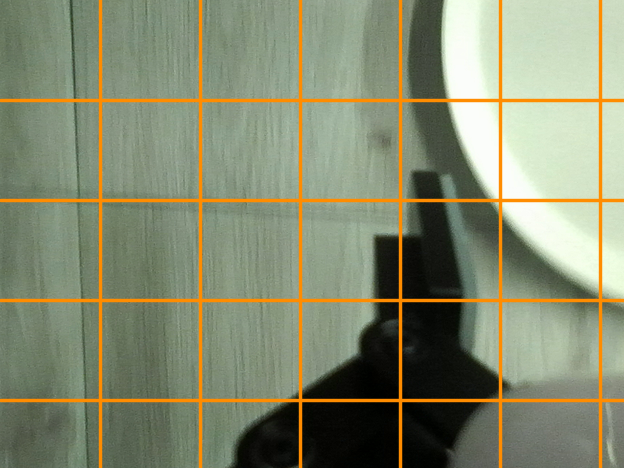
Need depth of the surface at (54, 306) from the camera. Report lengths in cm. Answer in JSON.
{"answer_cm": 46.7}

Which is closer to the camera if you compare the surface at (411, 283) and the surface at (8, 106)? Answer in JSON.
{"answer": "surface at (411, 283)"}

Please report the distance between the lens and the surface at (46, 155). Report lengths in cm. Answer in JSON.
{"answer_cm": 45.0}

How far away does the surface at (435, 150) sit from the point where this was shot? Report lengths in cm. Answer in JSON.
{"answer_cm": 38.3}

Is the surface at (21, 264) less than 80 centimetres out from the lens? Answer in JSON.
{"answer": true}

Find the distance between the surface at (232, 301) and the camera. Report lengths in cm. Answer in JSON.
{"answer_cm": 43.2}

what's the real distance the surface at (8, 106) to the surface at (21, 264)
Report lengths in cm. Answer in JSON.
{"answer_cm": 9.4}

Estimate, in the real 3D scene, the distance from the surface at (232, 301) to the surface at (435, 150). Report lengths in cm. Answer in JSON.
{"answer_cm": 14.3}

